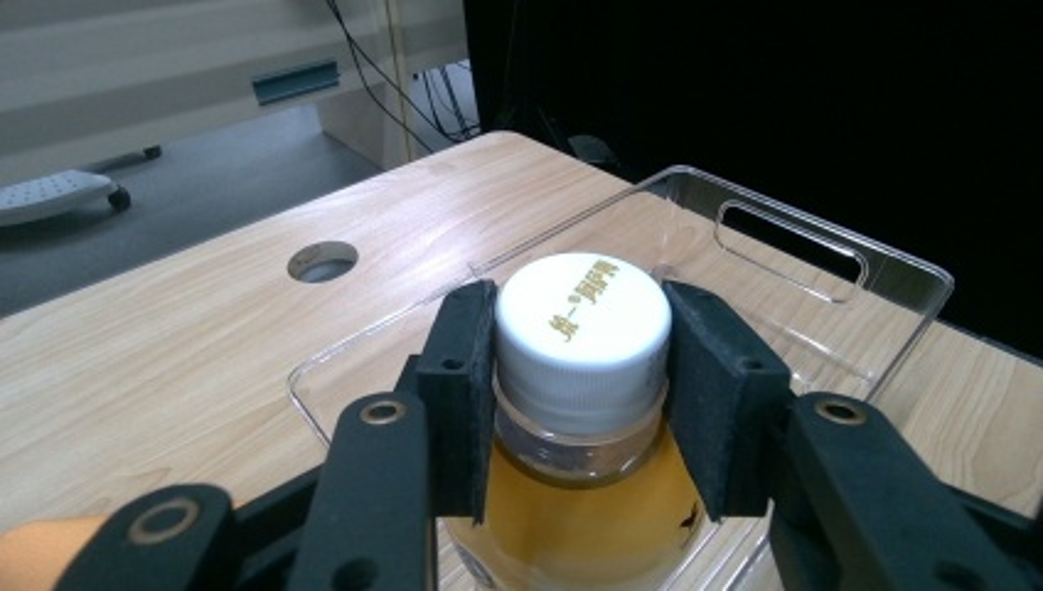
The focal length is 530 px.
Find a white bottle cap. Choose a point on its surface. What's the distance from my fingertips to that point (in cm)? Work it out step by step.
Where the fingertips would meet: at (570, 326), depth ≈ 11.2 cm
White bottle cap: at (581, 304), depth ≈ 8.3 cm
Forward = object depth − fingertip depth = 8.3 − 11.2 = -2.9 cm
Right of the fingertips ≈ -0.1 cm
Down from the fingertips ≈ -0.5 cm
Total distance = √(forward² + right² + down²) = √((-2.9)² + (-0.1)² + (-0.5)²) = 2.9 cm
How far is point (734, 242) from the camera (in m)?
0.341
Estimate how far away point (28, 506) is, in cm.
24.2
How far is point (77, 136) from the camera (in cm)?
107.5
